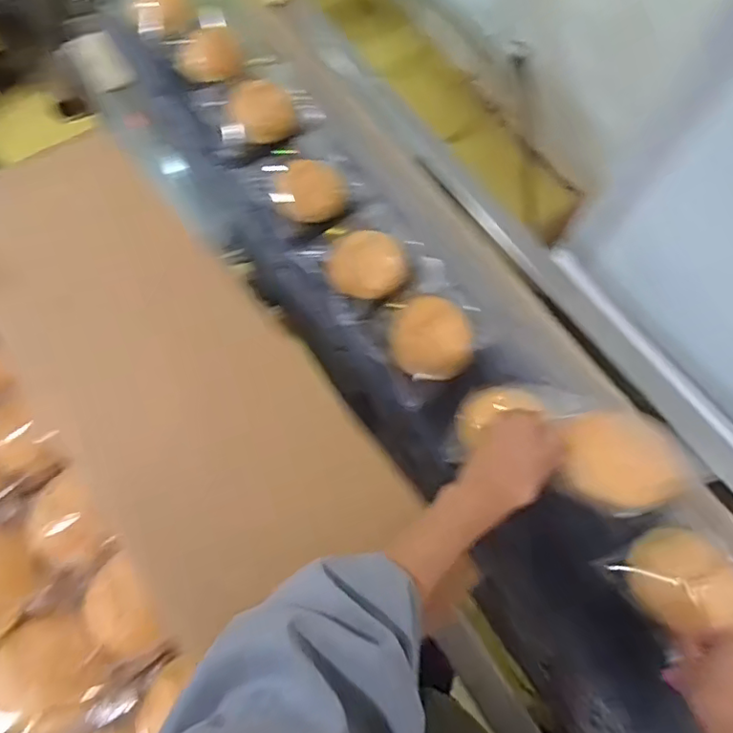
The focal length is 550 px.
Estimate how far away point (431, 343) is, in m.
0.653
